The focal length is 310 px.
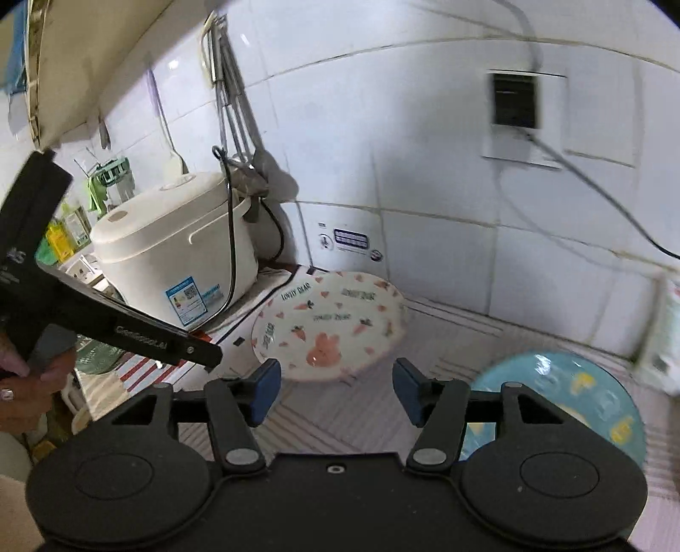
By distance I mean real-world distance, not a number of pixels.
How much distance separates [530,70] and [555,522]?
0.303 meters

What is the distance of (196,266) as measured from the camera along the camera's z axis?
38.2cm

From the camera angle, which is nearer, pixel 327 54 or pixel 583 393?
pixel 583 393

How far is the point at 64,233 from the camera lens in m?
0.858

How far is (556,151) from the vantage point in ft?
0.700

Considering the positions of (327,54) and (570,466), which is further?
(327,54)

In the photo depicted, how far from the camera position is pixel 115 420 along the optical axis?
0.209ft

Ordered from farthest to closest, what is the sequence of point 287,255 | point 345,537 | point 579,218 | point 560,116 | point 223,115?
point 287,255
point 223,115
point 579,218
point 560,116
point 345,537

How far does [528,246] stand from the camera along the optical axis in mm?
287

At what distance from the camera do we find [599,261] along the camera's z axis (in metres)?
0.241

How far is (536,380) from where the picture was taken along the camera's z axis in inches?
9.80

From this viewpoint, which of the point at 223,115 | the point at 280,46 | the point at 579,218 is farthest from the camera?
the point at 223,115

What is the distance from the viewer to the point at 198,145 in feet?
1.607

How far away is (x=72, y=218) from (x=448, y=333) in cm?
127.1

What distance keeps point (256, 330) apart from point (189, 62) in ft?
1.488

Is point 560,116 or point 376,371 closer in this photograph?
point 560,116

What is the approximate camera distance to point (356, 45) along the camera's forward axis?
0.841 feet

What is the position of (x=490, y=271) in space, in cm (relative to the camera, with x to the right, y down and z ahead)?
(17.3, -2.8, 33.3)

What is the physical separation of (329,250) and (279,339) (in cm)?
15.7

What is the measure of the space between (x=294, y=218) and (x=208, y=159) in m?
0.203

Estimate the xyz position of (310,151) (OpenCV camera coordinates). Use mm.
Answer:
(-34, -186, 382)

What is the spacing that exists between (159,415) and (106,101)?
101.2 centimetres

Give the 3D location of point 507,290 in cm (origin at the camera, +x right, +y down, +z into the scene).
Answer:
(19.6, -0.7, 33.4)
